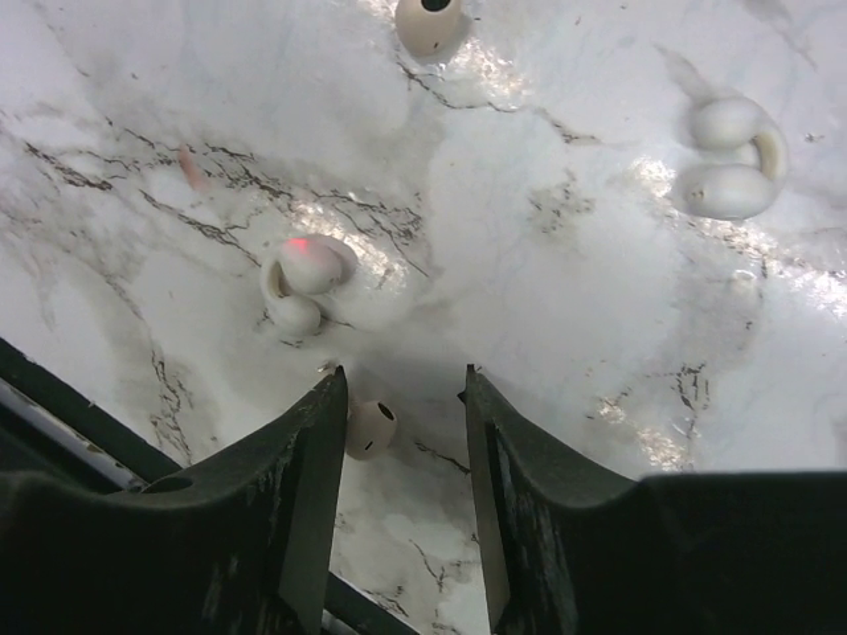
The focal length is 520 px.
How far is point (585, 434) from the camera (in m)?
0.150
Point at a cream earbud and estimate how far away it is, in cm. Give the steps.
Location: (425, 23)
Opposite edges: (396, 28), (458, 28)
Apparent size = 458 − 396 = 62 px
Actual size ≈ 1.5 cm
Depth = focal length × actual size ÷ apparent size = 520 × 1.5 ÷ 62 = 12.6 cm
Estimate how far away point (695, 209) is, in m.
0.126
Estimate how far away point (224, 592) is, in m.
0.061
